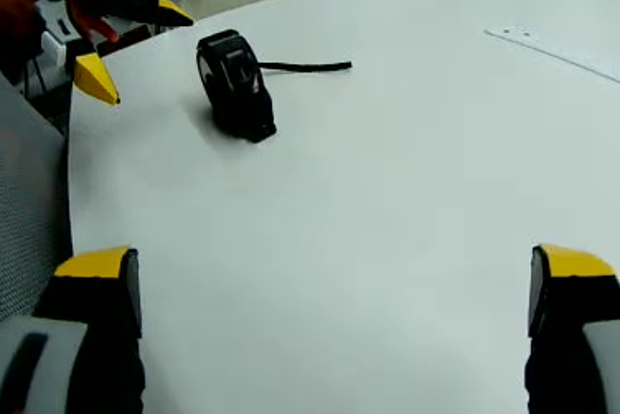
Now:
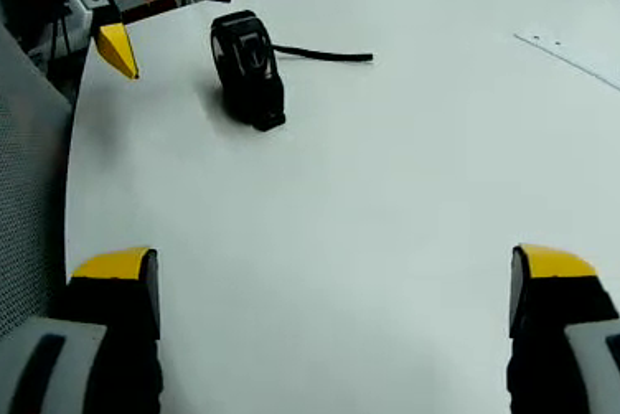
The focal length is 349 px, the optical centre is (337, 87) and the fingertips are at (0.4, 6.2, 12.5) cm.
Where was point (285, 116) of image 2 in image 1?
[275, 126]
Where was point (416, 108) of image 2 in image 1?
[398, 108]
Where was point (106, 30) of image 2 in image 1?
[84, 60]
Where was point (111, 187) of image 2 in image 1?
[112, 209]
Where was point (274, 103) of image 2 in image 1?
[264, 115]
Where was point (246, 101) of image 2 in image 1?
[236, 116]
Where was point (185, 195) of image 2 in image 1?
[185, 209]
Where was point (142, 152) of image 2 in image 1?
[139, 173]
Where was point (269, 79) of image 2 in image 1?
[257, 93]
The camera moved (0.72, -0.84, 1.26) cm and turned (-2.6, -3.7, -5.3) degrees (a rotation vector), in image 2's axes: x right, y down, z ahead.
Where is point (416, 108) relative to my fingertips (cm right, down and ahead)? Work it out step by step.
In image 1: (398, 108)
Lens distortion: small
Corrected for the turn = (398, 108) rotated by (2.6, 3.7, 5.3) degrees = (420, 99)
Parallax in y = 99 − 108 = -9 px, too small to triangulate
Depth by eye ≈ 32.6 cm
Right of the camera = (x − centre x) × depth / focal length = (416 − 337) × 32.6 / 349 = 7.4 cm
Down from the camera = (y − centre y) × depth / focal length = (108 − 87) × 32.6 / 349 = 2.0 cm
From the fingertips = (right, down, depth) − fingertips = (7.4, 2.0, 32.6) − (0.4, 6.2, 12.5) = (7.0, -4.2, 20.1) cm
Is that point where the fingertips would close? no
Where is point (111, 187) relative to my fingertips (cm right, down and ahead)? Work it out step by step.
In image 1: (112, 209)
Lens distortion: too large to triangulate
Depth by eye ≈ 23.6 cm
Right of the camera ≈ -18.7 cm
Down from the camera ≈ 8.2 cm
From the fingertips = (right, down, depth) − fingertips = (-18.7, 8.2, 23.6) − (0.4, 6.2, 12.5) = (-19.1, 2.0, 11.1) cm
Is that point where the fingertips would close? no
